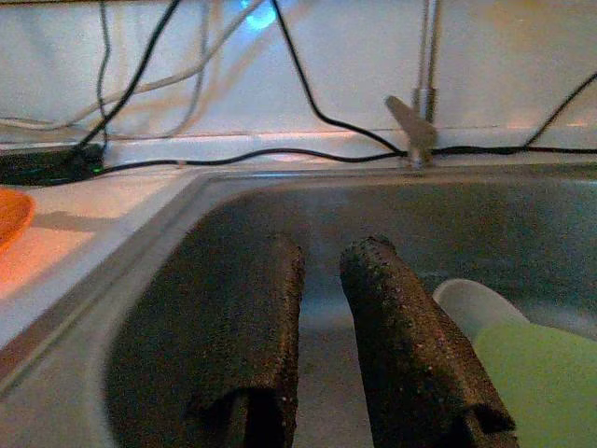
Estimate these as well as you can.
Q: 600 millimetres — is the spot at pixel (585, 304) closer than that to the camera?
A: Yes
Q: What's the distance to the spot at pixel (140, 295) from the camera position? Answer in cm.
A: Approx. 21.1 centimetres
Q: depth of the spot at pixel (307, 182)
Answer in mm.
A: Approx. 414 millimetres
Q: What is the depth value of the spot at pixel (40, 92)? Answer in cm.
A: Approx. 47.0 centimetres
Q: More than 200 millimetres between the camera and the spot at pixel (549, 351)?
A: Yes
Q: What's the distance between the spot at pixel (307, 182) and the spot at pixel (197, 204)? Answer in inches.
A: Approx. 4.9 inches
